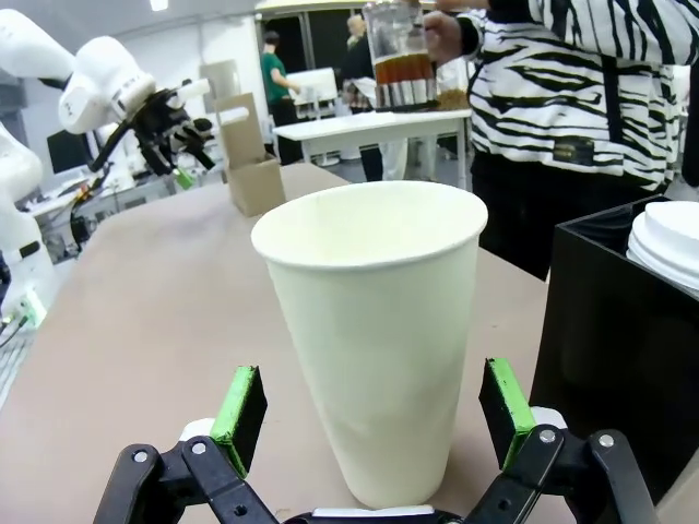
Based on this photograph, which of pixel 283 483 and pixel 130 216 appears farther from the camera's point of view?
pixel 130 216

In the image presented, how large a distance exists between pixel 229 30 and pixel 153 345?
257.36 inches

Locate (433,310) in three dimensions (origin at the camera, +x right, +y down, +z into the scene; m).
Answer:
(0.027, 0.013, 0.125)

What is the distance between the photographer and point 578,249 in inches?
6.20

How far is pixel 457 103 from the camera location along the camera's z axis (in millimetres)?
2076

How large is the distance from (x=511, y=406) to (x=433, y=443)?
72 mm

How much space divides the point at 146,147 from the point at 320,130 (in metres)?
1.34

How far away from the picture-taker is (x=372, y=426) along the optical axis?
0.500 ft

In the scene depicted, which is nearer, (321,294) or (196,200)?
(321,294)

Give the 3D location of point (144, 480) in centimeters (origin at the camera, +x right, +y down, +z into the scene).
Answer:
(-5.1, 5.3, 8.0)

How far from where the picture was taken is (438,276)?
120 millimetres

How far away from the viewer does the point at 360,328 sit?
125mm

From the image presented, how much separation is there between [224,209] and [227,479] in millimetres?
763

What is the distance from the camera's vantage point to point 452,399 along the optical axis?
6.36 inches

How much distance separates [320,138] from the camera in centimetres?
174.8

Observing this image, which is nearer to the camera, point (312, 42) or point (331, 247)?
point (331, 247)

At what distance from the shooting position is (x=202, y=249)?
0.60 m
